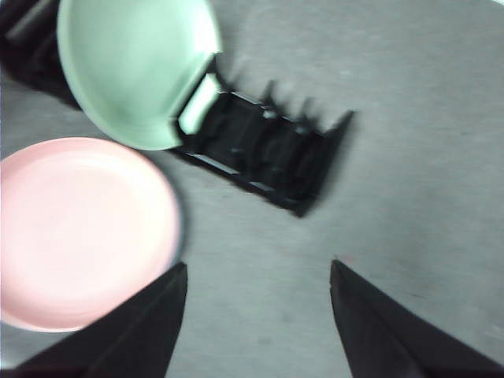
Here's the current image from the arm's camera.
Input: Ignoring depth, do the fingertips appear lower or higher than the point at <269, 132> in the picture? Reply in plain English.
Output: In the picture, the fingertips appear lower than the point at <269, 132>.
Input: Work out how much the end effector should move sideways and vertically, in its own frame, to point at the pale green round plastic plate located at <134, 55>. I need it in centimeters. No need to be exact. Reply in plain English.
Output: The in-plane displacement from the gripper axis to the pale green round plastic plate located at <134, 55> amounts to 13 cm left and 7 cm up.
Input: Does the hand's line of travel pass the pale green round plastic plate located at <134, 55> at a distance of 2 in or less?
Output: No.
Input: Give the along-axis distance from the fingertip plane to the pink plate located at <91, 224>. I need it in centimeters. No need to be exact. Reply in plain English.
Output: To be level with the pink plate located at <91, 224>, the gripper must still advance 25 cm.
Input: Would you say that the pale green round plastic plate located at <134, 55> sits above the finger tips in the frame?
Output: Yes.
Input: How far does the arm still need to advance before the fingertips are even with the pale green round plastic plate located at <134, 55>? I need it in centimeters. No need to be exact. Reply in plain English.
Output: The forward offset of the pale green round plastic plate located at <134, 55> from the gripper's fingertips along the tool axis is 30 cm.
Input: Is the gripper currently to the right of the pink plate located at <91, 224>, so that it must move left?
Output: Yes.
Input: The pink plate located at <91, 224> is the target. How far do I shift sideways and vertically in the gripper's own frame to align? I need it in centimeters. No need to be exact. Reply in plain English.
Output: To center the pink plate located at <91, 224> on the tool axis, the gripper moves 18 cm left and 11 cm down.
